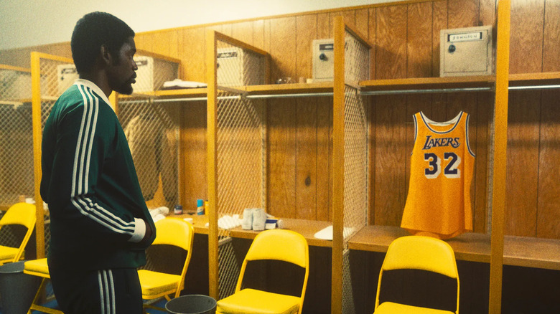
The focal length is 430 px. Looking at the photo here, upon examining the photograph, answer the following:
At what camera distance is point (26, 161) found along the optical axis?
4.38m

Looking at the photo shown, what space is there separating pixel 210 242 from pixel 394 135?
1494 mm

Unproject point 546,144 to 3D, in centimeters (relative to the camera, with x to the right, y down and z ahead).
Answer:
(170, -8, 272)

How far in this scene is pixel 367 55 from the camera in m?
3.12

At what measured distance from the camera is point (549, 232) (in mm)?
2742

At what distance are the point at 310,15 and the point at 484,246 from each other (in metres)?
2.06

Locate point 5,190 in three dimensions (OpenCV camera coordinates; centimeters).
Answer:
(-275, 33, 429)

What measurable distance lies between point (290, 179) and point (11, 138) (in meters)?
2.92

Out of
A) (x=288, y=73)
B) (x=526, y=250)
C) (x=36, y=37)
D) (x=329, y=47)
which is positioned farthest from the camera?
(x=36, y=37)

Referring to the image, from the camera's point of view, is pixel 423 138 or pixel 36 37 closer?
pixel 423 138

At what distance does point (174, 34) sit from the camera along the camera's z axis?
12.7ft

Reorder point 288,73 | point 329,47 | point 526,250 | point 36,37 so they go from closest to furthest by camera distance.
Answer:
1. point 526,250
2. point 329,47
3. point 288,73
4. point 36,37

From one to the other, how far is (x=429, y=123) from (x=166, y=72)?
2.23m

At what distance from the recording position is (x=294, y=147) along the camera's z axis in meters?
3.40

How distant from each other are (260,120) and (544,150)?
200 centimetres

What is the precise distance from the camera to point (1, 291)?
3176 millimetres

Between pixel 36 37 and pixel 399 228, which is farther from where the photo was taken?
pixel 36 37

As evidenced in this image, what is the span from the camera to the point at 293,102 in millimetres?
3375

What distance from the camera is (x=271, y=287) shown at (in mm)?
3480

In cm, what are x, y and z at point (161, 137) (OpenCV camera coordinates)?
(-104, -17, 376)

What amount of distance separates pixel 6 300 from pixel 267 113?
2.42 metres

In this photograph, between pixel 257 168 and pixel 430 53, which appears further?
pixel 257 168

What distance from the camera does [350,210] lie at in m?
2.76
